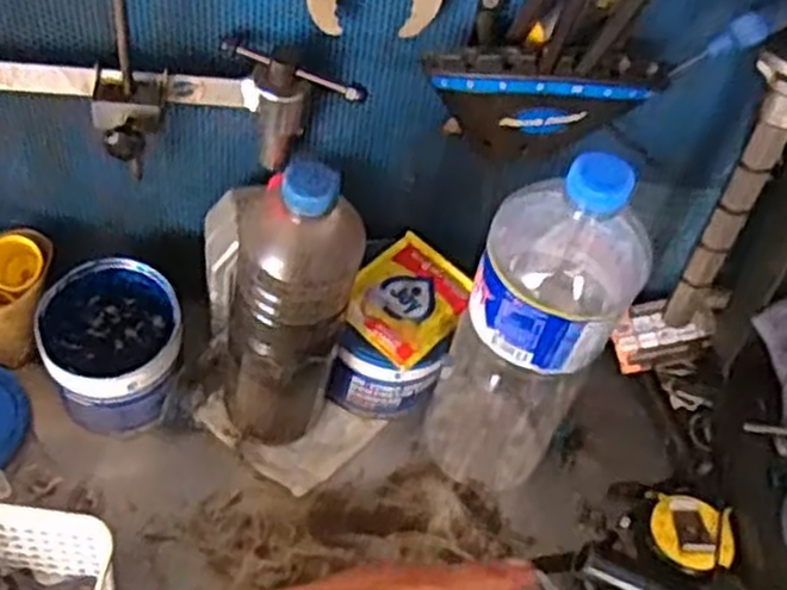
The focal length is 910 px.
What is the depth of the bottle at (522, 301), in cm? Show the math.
Opposite edges: (626, 161), (441, 471)
Real size ≈ 23.0 cm
Size in pixels = √((626 − 441)² + (471 − 161)²) = 361 px
Depth = focal length × real size / size in pixels = 910 × 23.0 / 361 = 58.0 cm
